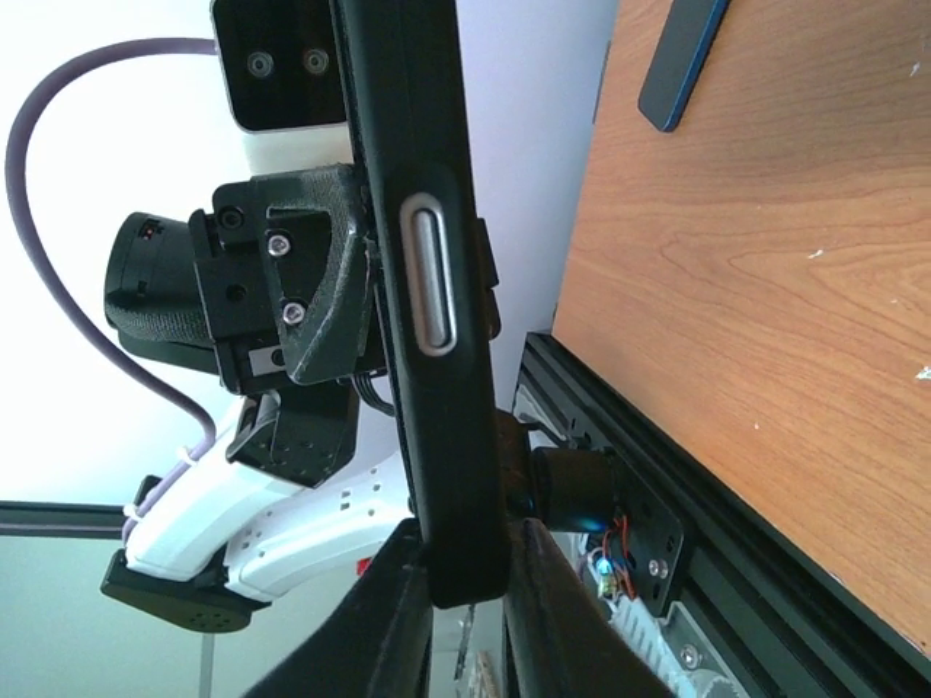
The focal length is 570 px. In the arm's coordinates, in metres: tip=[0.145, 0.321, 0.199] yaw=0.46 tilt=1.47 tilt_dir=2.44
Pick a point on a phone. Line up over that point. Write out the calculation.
Phone: at (671, 58)
Going straight down, the gripper lands: right of the picture
Error right in the picture: about -0.064 m
Error up in the picture: about 0.396 m
Picture right, in the arm's axes = (cos(yaw), sin(yaw)) = (cos(0.46), sin(0.46)) = (0.896, 0.444)
Picture up, in the arm's axes = (-sin(yaw), cos(yaw)) = (-0.444, 0.896)
Move = error right * picture right + error up * picture up = -0.064 * (0.896, 0.444) + 0.396 * (-0.444, 0.896) = (-0.233, 0.326) m
New position = tip + move = (0.145, 0.321) + (-0.233, 0.326) = (-0.088, 0.647) m
Length of the move = sqrt((-0.233)^2 + 0.326^2) = 0.401 m
Lined up to begin with (within 0.02 m)? 0.401 >= 0.02, so no
